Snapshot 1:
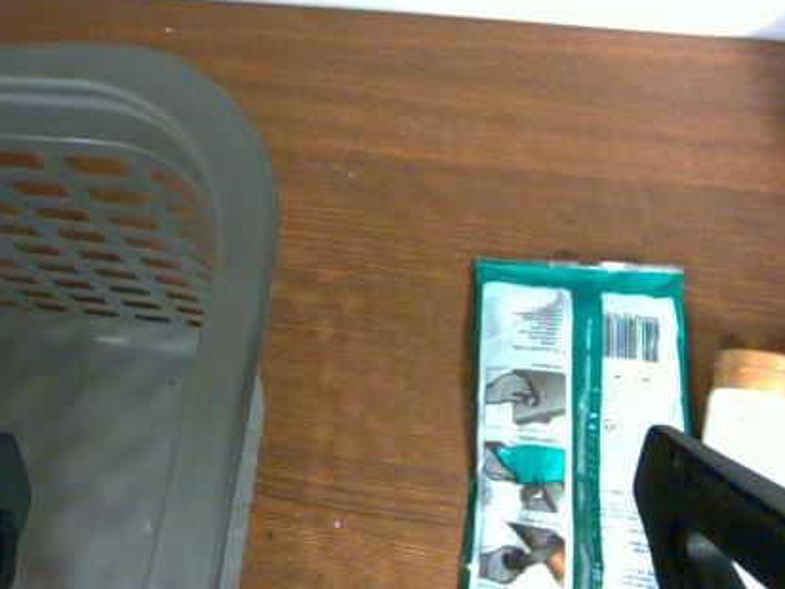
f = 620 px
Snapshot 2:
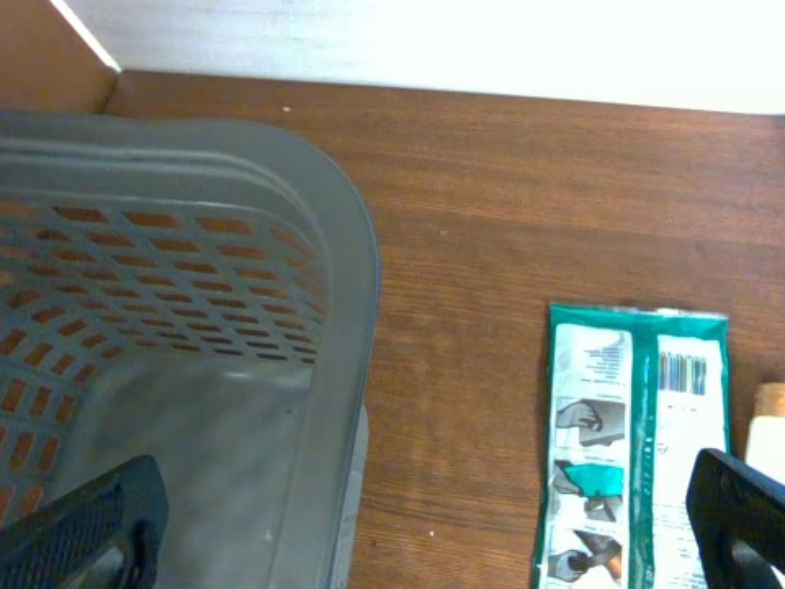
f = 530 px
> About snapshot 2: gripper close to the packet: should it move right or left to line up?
right
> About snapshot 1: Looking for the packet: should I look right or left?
right
